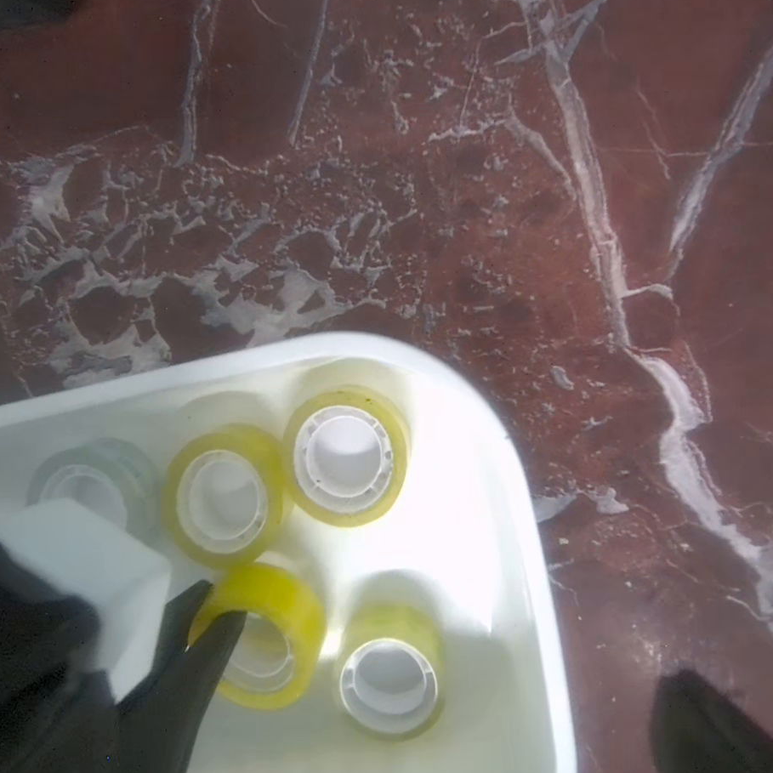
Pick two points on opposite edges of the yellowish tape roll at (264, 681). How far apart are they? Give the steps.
Physical size ≈ 5.0 cm
Opposite edges: (225, 696), (296, 578)
Apparent size = √((296 − 225)² + (696 − 578)²) = 138 px
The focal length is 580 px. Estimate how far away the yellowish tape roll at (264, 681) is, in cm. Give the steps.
Distance from the camera = focal length × physical size ÷ apparent size = 580 × 5.0 ÷ 138 = 21.0 cm
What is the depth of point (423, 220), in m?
0.207
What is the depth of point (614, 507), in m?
0.212
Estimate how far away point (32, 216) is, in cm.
22.5
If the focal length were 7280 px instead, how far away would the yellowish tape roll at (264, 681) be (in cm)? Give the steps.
Distance from the camera = focal length × physical size ÷ apparent size = 7280 × 5.0 ÷ 138 = 263.8 cm
